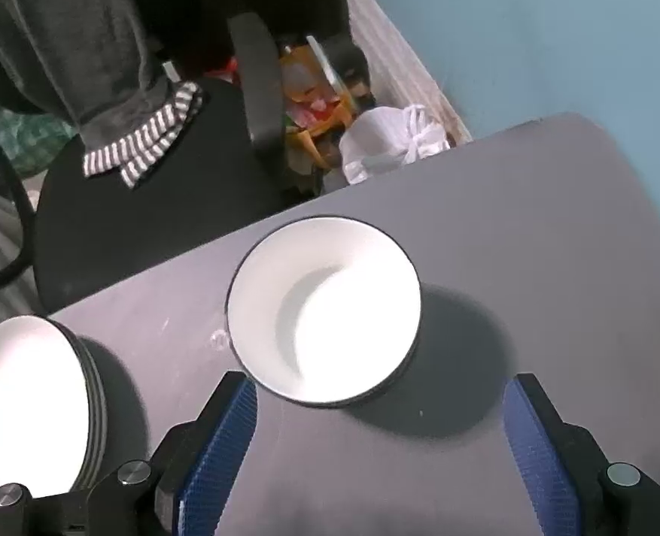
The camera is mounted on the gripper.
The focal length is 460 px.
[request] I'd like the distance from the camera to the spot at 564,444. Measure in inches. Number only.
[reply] 3.2
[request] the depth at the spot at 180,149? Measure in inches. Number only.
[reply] 28.3
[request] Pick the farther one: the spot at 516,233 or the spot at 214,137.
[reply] spot at 214,137
